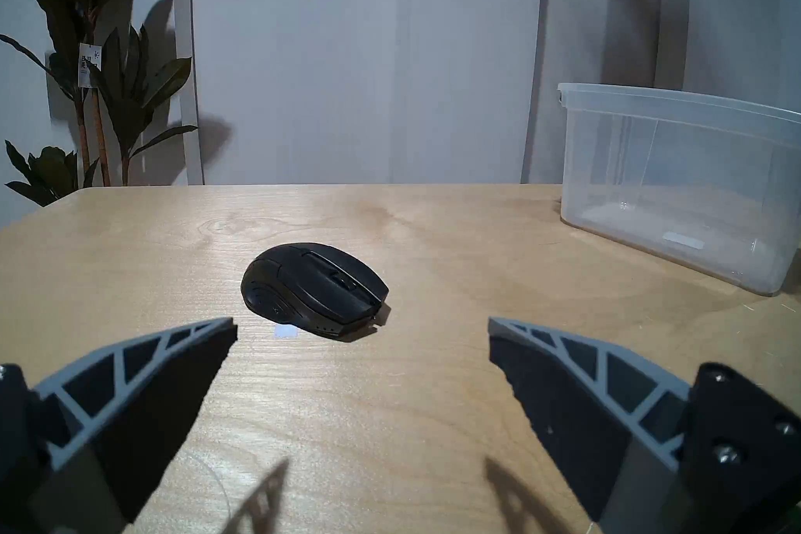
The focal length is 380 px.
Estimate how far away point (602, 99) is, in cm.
36.5
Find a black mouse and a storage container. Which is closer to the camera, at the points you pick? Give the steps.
Black mouse: at (315, 287), depth ≈ 23.7 cm
Storage container: at (702, 180), depth ≈ 30.9 cm
Compare the depths: 23.7 < 30.9
Closer: black mouse
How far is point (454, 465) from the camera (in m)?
0.152
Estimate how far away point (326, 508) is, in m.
0.132
